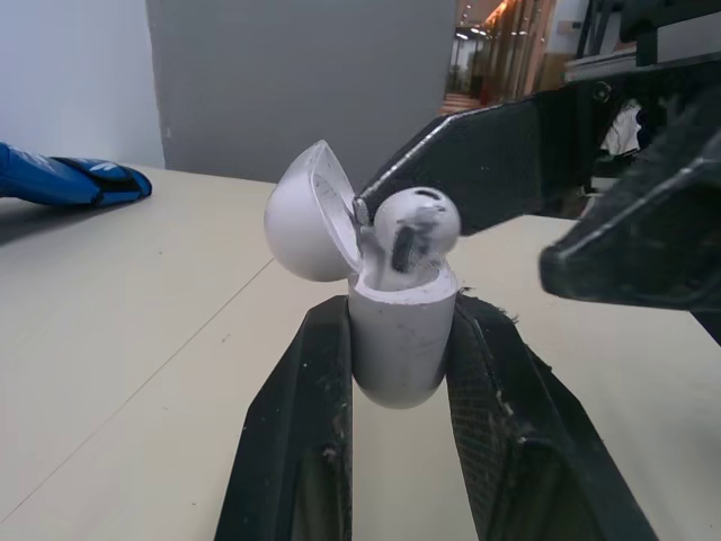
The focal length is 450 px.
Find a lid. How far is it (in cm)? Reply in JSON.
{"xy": [309, 225], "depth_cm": 7.2}
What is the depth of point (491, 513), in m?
0.066
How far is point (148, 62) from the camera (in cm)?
80.6
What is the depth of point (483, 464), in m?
0.068
